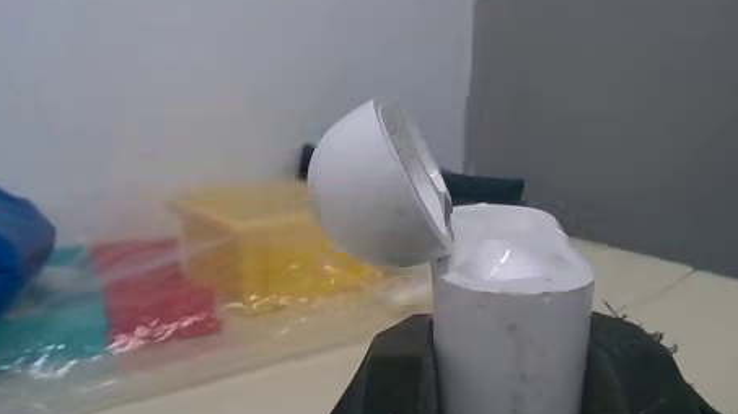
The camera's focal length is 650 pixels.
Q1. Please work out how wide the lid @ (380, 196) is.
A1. Best guess: 0.016 meters.

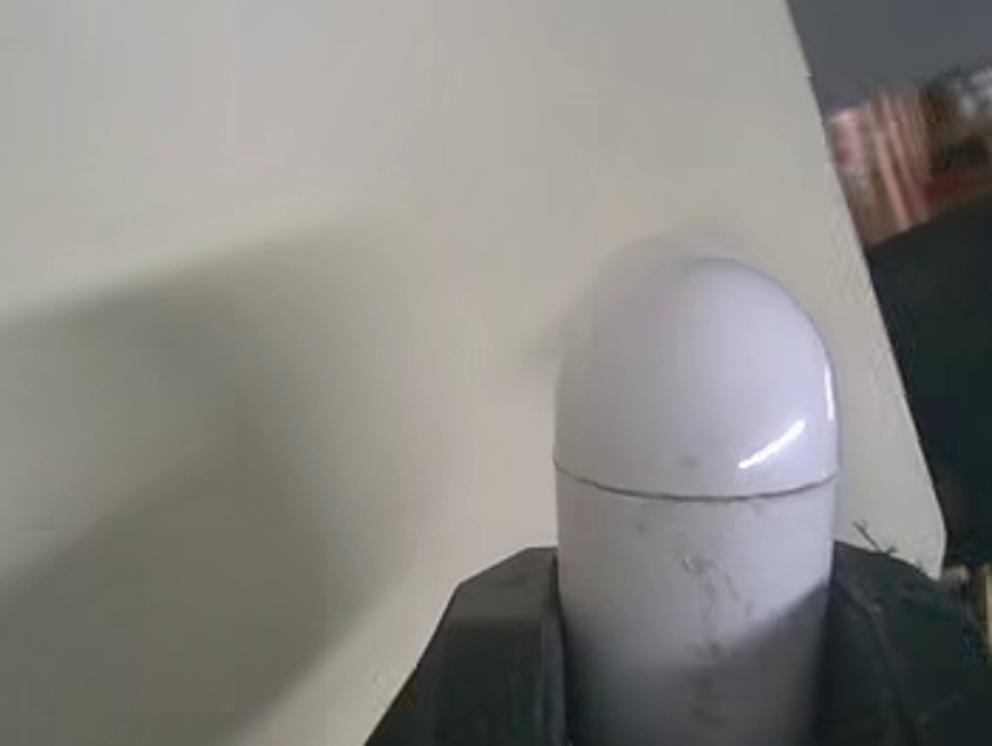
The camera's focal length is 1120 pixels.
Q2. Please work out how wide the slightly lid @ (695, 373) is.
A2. Best guess: 0.020 meters.

